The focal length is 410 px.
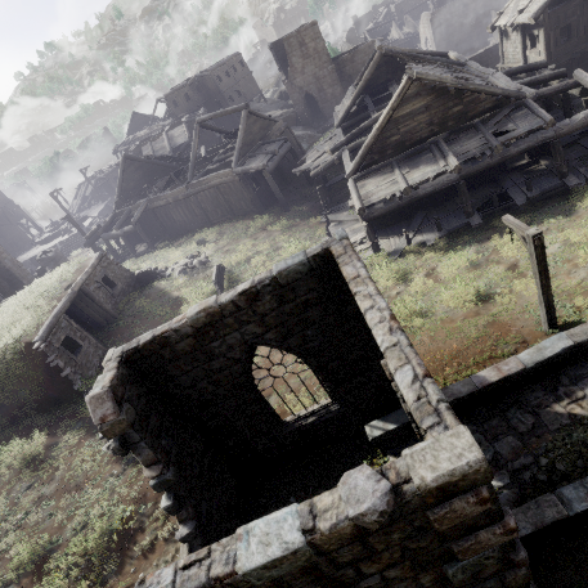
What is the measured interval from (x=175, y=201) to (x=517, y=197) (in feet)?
79.6

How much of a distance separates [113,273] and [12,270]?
9930 millimetres

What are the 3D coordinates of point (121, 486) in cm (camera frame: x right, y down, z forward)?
(-539, 610, 1332)

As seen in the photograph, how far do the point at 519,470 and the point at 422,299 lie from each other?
7.98 m

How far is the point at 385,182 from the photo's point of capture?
19.1 metres

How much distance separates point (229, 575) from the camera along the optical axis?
4248mm

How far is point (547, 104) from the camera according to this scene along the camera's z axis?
873 inches

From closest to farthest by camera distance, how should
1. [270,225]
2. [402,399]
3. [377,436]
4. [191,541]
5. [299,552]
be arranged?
[299,552], [402,399], [191,541], [377,436], [270,225]

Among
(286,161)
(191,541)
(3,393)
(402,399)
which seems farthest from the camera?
(286,161)

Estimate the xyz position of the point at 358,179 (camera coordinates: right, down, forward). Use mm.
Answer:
(3230, -5642, 20174)

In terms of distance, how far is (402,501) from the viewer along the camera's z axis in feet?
13.1

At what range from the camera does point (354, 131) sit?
24490 millimetres

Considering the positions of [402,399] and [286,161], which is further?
[286,161]

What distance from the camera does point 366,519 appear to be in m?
3.95

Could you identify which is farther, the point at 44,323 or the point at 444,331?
the point at 44,323

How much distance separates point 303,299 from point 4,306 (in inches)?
741

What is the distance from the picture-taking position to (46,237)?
168 ft

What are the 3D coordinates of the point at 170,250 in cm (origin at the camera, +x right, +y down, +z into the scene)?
(-896, -322, 3099)

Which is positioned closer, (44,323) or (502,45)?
(44,323)

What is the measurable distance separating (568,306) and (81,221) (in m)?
53.1

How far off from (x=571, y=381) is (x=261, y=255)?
17.7 metres

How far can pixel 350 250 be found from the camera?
8126 millimetres

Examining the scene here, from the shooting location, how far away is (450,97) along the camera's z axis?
18126mm
